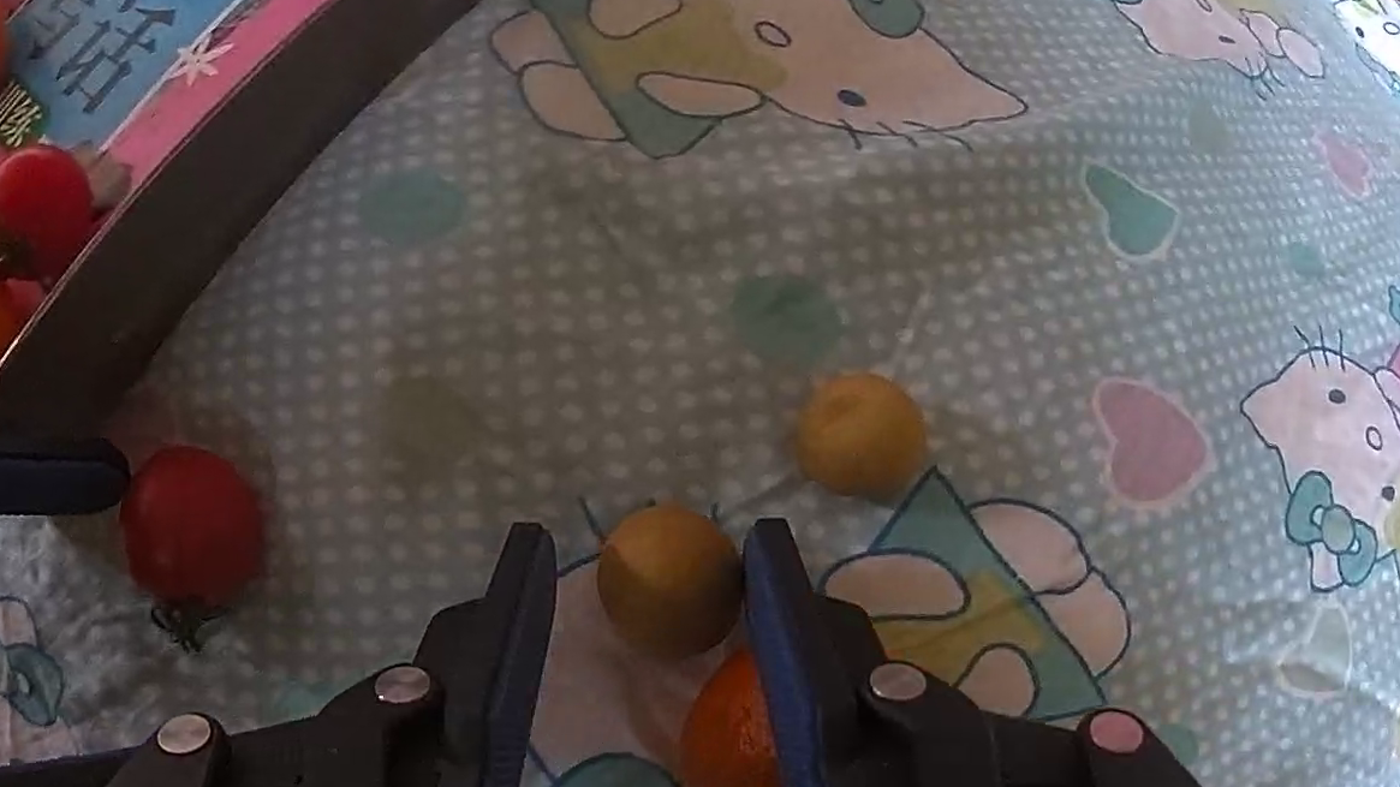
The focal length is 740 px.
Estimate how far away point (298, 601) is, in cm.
12.4
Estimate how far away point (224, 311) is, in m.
0.14
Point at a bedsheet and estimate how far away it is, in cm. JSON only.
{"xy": [931, 75], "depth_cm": 17.1}
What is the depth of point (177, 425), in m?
0.13
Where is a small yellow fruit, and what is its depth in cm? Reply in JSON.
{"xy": [671, 567], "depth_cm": 11.2}
